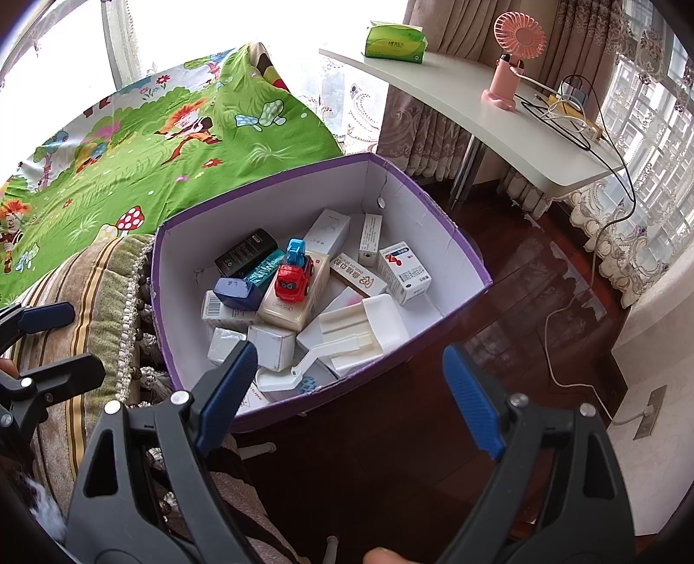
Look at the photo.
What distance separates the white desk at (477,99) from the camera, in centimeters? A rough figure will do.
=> 33 cm
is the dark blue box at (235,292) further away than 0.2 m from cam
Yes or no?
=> yes
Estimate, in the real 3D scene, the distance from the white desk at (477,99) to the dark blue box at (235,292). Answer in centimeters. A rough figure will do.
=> 44 cm
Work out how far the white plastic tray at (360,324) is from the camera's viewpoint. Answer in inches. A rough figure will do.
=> 11 in
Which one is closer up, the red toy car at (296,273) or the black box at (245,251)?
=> the red toy car
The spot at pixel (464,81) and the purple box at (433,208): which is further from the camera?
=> the spot at pixel (464,81)
